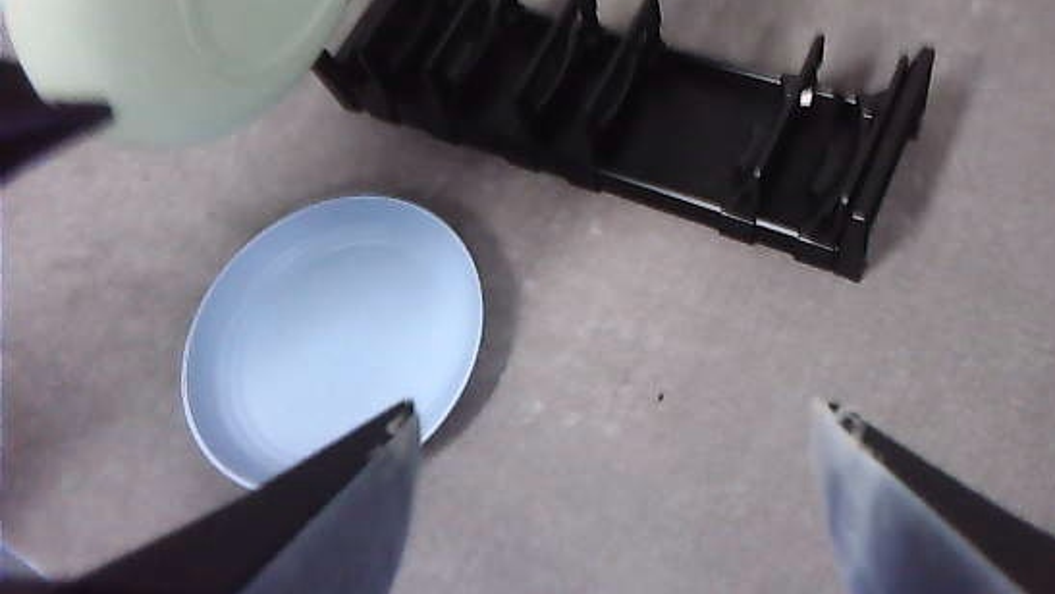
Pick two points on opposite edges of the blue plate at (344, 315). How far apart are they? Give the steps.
True size: about 19.5 cm
Edge pixels: (185, 373), (480, 291)
Apparent size = sqrt((480 - 185)^2 + (373 - 291)^2) = 306 px
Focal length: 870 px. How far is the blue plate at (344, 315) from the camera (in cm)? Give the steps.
Depth = focal length * true size / apparent size = 870 * 19.5 / 306 = 55.4 cm
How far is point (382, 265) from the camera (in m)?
0.584
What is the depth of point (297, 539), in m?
0.088
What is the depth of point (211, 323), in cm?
56.9
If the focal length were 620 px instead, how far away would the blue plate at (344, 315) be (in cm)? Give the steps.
Depth = focal length * true size / apparent size = 620 * 19.5 / 306 = 39.5 cm
